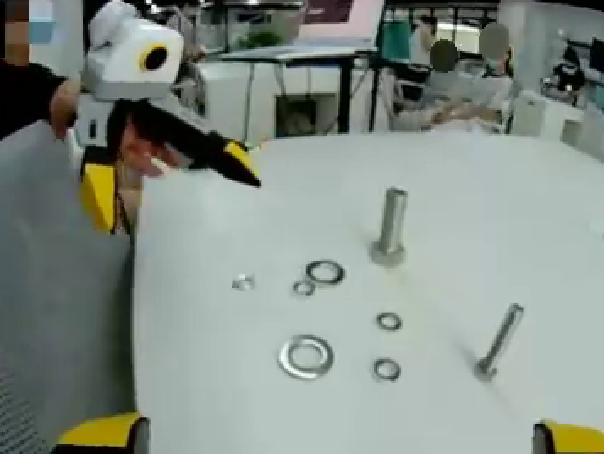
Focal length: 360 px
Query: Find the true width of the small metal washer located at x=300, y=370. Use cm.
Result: 3.5 cm.
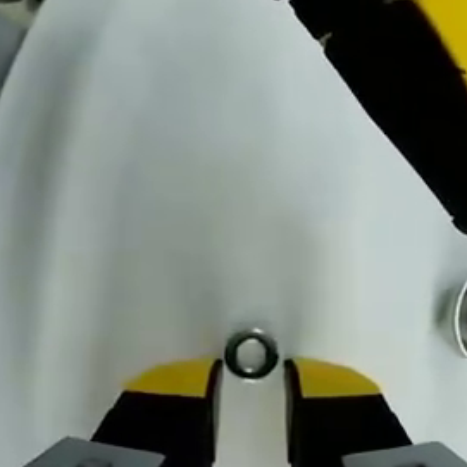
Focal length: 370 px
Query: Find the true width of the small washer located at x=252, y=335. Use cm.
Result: 1.9 cm.
